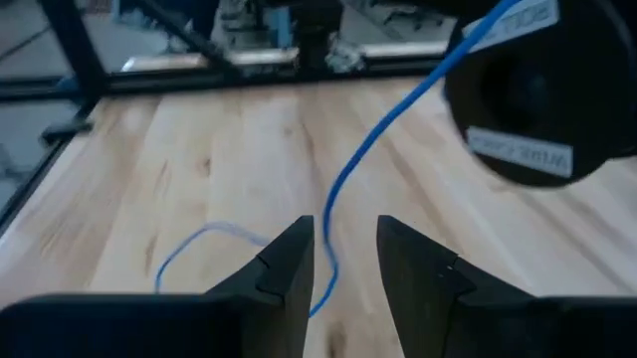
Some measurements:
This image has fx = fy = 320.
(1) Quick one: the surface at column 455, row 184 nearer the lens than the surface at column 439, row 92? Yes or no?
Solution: yes
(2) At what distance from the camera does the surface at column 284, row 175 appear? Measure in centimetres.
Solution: Maybe 36.7 centimetres.
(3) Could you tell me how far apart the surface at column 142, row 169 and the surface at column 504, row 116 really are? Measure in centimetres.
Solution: My estimate is 37.4 centimetres.
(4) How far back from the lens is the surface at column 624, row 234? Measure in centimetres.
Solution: Its depth is about 30.5 centimetres.
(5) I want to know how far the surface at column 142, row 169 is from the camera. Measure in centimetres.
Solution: Estimated at 37.0 centimetres.
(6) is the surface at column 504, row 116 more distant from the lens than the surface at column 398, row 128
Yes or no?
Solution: no
